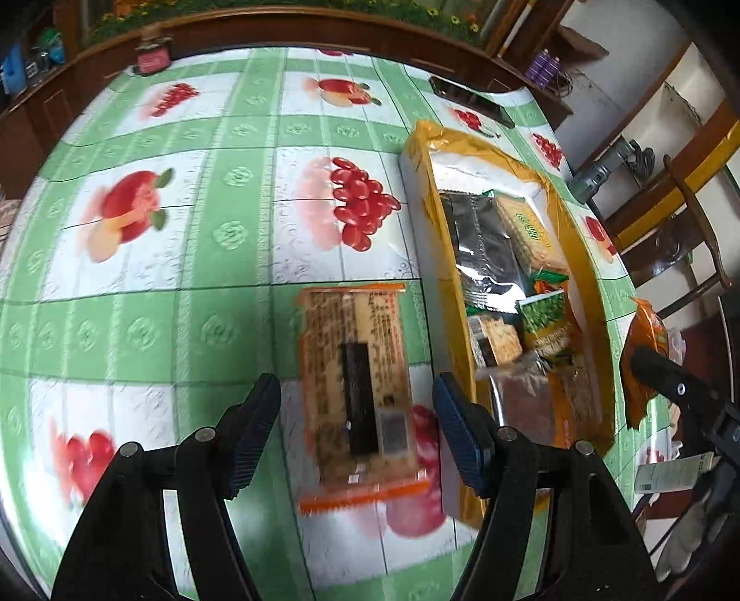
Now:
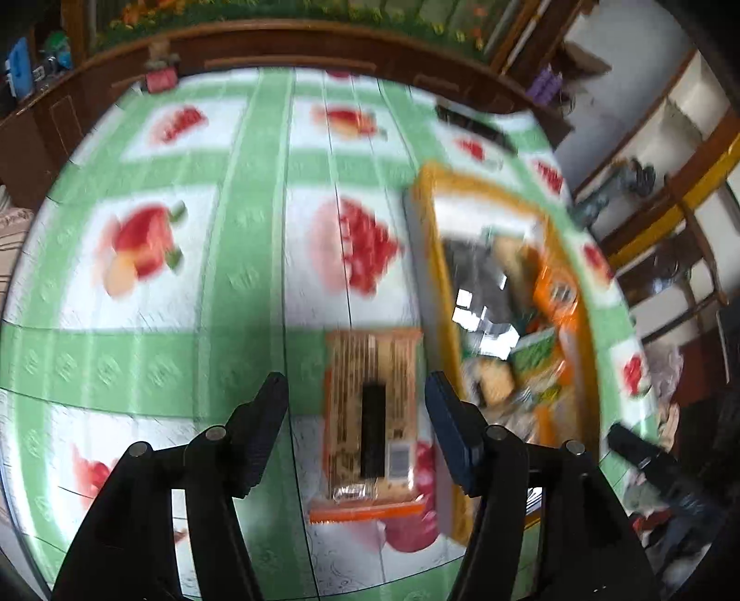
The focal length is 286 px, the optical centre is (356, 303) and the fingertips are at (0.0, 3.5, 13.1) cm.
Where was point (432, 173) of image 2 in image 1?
[427, 128]
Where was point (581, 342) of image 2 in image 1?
[589, 311]
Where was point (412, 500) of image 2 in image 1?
[414, 477]
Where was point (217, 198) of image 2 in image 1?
[205, 162]
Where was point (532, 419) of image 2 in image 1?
[544, 382]
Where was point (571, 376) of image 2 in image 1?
[581, 343]
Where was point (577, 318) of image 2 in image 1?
[584, 286]
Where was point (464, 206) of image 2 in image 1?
[462, 167]
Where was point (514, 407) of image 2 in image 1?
[524, 367]
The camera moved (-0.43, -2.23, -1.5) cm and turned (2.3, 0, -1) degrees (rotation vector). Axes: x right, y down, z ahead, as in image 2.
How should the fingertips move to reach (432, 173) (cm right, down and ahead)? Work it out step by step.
Same point in image 1: (427, 128)
Lens distortion: too large to triangulate
Estimated depth ≈ 21.9 cm
Right of the camera ≈ 6.5 cm
Down from the camera ≈ -11.1 cm
From the fingertips = (right, down, depth) - fingertips = (6.5, -11.1, 21.9) - (0.0, 3.5, 13.1) = (6.5, -14.6, 8.8) cm
Between the fingers? no
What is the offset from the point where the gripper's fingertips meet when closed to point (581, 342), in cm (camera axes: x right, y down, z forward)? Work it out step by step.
Same point in image 1: (589, 311)
Lens distortion: too large to triangulate
Estimated depth ≈ 22.4 cm
Right of the camera ≈ 23.1 cm
Down from the camera ≈ 4.0 cm
From the fingertips = (right, down, depth) - fingertips = (23.1, 4.0, 22.4) - (0.0, 3.5, 13.1) = (23.1, 0.5, 9.3) cm
Between the fingers? no
